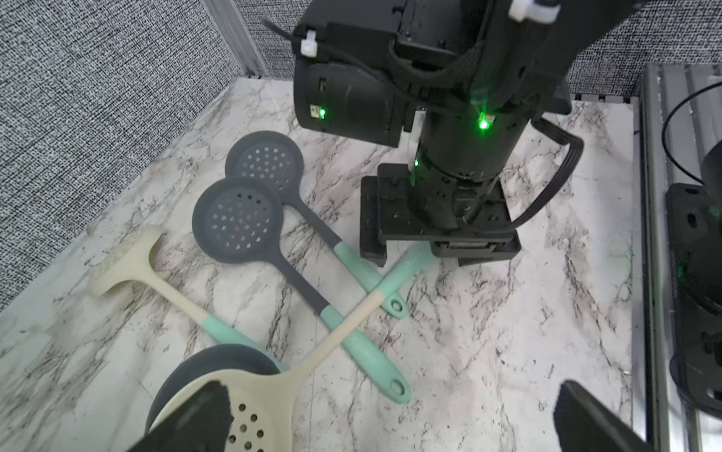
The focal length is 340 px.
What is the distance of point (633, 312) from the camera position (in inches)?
10.76

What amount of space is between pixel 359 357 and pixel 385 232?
0.120 meters

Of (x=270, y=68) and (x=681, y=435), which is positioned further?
(x=270, y=68)

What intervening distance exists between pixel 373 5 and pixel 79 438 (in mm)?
431

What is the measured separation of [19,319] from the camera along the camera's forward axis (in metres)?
0.449

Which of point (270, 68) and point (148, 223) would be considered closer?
point (148, 223)

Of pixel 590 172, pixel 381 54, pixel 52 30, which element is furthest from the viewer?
pixel 52 30

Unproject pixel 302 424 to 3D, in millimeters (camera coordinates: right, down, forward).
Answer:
(-48, 156, 296)

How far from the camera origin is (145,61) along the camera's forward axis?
575 millimetres

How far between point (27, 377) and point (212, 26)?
0.579 meters

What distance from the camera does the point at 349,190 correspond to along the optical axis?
0.430 metres

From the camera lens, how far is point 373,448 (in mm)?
273

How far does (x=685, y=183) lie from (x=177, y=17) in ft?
2.550

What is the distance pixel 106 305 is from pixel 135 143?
281mm

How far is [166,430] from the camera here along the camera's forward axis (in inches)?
3.07

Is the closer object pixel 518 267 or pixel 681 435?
pixel 681 435

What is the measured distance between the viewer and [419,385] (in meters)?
0.288

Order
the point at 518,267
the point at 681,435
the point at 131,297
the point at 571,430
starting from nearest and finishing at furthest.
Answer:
the point at 571,430 → the point at 681,435 → the point at 518,267 → the point at 131,297

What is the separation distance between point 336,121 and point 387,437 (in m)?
0.232

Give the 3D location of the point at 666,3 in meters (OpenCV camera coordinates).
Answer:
(0.372, -0.254, 0.367)

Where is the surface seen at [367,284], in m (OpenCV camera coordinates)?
(0.008, 0.054, 0.338)

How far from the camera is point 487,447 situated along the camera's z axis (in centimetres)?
25.2

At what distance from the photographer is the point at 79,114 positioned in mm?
519
